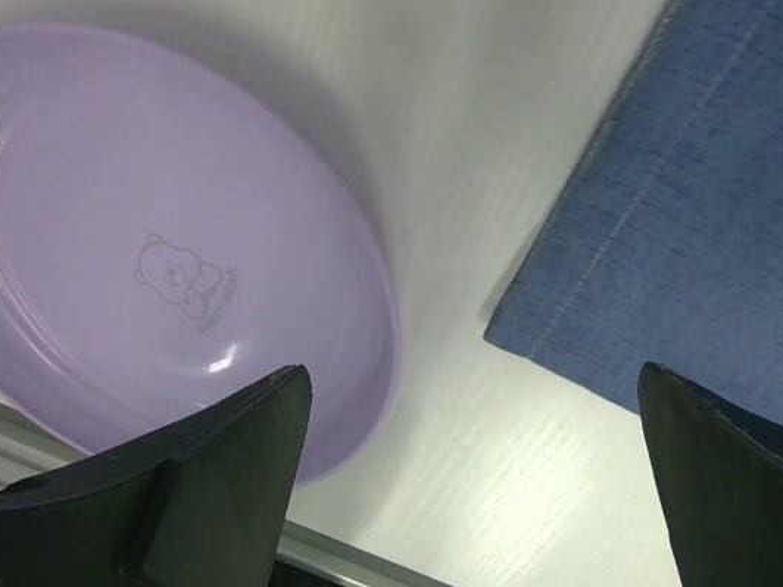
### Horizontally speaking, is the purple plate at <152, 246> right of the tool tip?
No

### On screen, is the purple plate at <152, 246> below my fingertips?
No

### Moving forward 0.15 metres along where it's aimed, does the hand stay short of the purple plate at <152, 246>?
No

